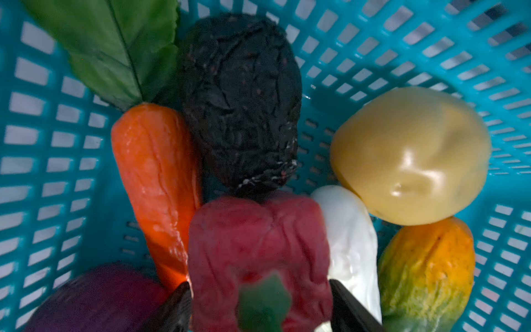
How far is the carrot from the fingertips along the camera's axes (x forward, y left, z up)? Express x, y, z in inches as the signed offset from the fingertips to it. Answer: (-0.4, 1.8, 2.2)
